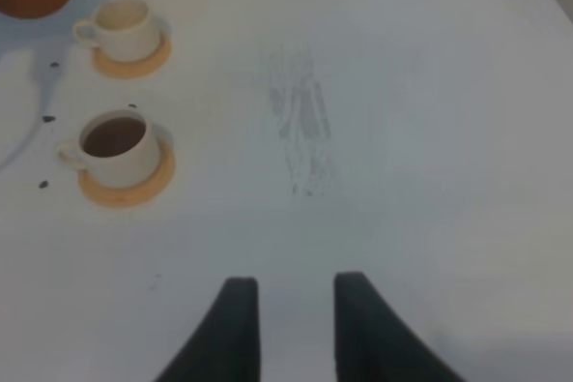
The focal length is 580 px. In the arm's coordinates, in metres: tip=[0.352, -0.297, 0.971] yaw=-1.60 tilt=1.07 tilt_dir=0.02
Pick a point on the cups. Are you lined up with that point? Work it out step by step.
Cups: pixel (115, 145)
Where the gripper would land if lowered vertically: below the picture
Error right in the picture ≈ -0.133 m
Error up in the picture ≈ 0.220 m
Picture right, in the arm's axes = (cos(yaw), sin(yaw)) = (cos(-1.60), sin(-1.60)) = (-0.029, -1.000)
Picture up, in the arm's axes = (-sin(yaw), cos(yaw)) = (1.000, -0.029)
Move = error right * picture right + error up * picture up = -0.133 * (-0.029, -1.000) + 0.220 * (1.000, -0.029) = (0.224, 0.127) m
Target = tip + move = (0.352, -0.297) + (0.224, 0.127) = (0.576, -0.170) m
Length of the move = sqrt(0.224^2 + 0.127^2) = 0.257 m
Lined up (within 0.02 m)? 0.257 >= 0.02, so no
